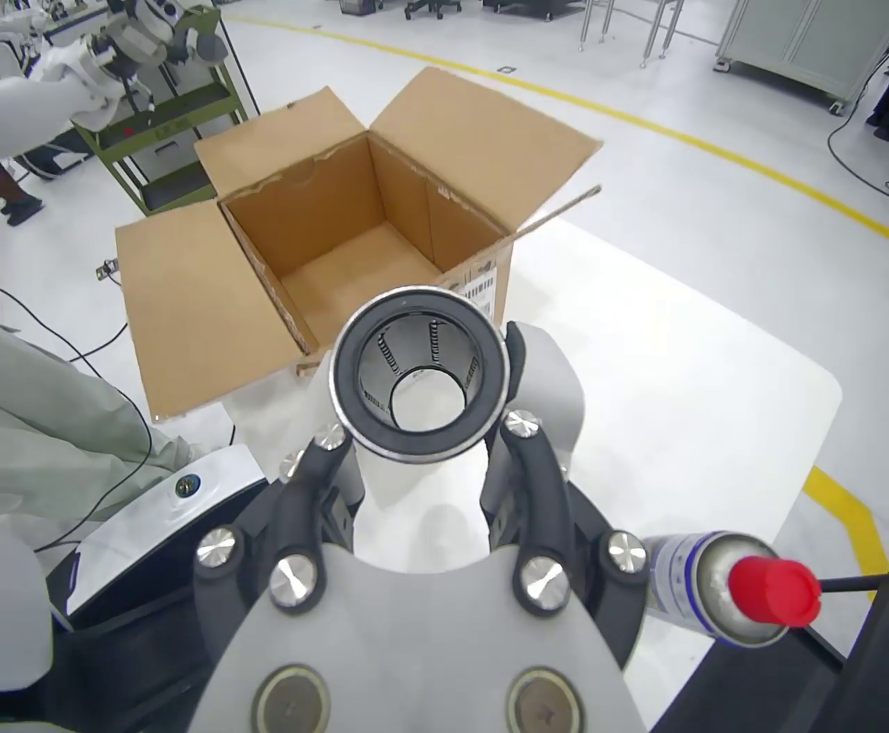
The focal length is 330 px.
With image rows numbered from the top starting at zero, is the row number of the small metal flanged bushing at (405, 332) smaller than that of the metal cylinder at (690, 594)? yes
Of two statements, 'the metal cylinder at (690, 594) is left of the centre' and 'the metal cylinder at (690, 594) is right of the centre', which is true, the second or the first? the second
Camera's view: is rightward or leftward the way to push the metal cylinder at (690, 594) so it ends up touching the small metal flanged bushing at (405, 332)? leftward
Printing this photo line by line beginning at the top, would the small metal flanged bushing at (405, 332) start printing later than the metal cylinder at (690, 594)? no
